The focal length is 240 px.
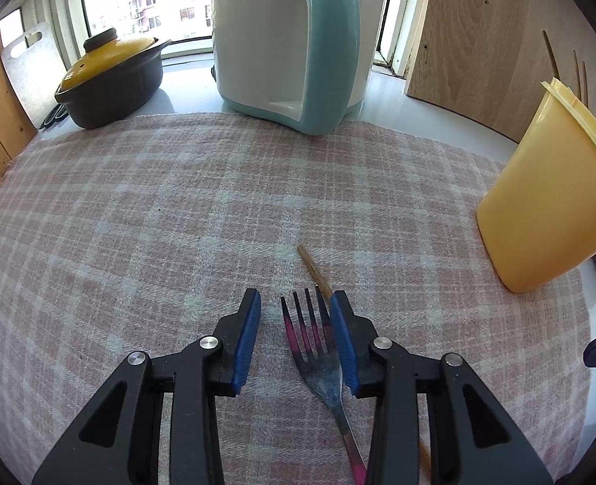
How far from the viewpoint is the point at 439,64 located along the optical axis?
0.230 m

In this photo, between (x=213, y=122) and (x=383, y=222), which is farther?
(x=213, y=122)

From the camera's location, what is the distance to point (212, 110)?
0.725ft

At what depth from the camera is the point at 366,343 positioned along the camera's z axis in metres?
0.081

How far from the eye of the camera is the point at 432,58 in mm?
226

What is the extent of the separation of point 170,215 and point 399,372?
161 mm

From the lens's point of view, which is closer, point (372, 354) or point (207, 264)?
point (372, 354)

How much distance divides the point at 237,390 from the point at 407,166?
0.209 metres

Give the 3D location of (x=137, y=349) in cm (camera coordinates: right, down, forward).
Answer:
(-9.2, 6.3, 10.9)

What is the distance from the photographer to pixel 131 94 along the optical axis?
0.203 metres

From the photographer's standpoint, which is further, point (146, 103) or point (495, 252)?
point (146, 103)

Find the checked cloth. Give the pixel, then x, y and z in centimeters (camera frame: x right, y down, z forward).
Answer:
(172, 222), at (-8.5, -1.3, 15.1)

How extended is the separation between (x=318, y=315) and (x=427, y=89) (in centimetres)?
34.3

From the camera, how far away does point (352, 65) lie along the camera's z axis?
4.77 inches

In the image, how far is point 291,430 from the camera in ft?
0.321

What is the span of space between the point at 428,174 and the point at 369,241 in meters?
0.100

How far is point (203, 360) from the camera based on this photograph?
68 mm

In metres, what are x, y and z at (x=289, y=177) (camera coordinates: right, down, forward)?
(-0.006, -0.048, 0.176)
